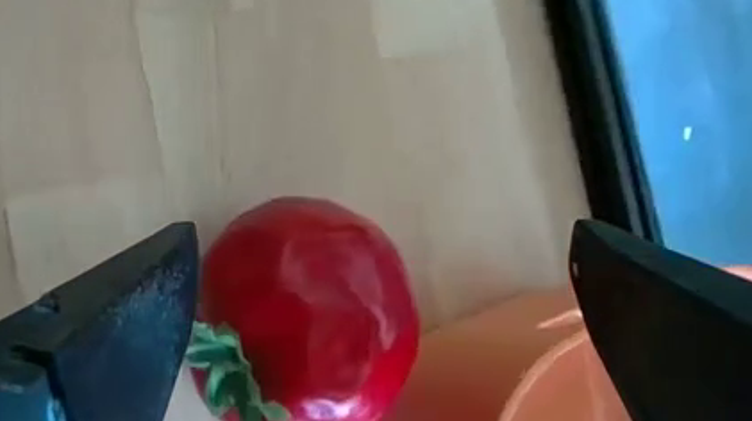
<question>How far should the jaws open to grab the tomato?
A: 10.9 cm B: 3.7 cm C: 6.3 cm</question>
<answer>C</answer>
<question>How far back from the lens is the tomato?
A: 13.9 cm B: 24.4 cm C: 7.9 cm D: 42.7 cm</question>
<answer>A</answer>
